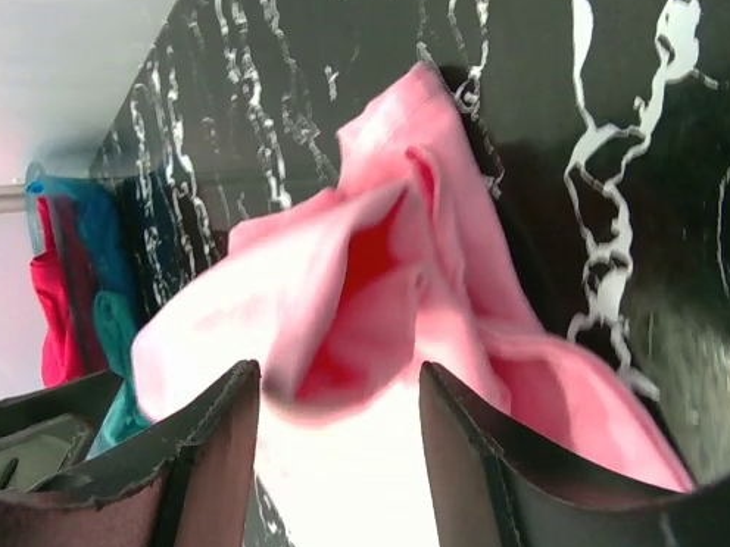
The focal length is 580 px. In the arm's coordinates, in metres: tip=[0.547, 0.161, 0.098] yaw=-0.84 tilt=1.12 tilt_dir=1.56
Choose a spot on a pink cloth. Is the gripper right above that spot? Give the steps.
Pink cloth: pixel (383, 281)
Going straight down, the gripper lands at: (474, 344)
Offset right in the image: about -0.022 m
Offset up in the image: about 0.018 m
Image right, in the arm's axes = (cos(yaw), sin(yaw)) = (cos(-0.84), sin(-0.84)) = (0.667, -0.745)
Image up, in the arm's axes = (-sin(yaw), cos(yaw)) = (0.745, 0.667)
Move = offset right * image right + offset up * image up = -0.022 * (0.667, -0.745) + 0.018 * (0.745, 0.667) = (-0.001, 0.028) m
Goal = tip + move = (0.547, 0.161) + (-0.001, 0.028) = (0.546, 0.189) m
Distance to move = sqrt((-0.001)^2 + 0.028^2) = 0.028 m
Lined up (within 0.02 m)? 0.028 >= 0.02, so no
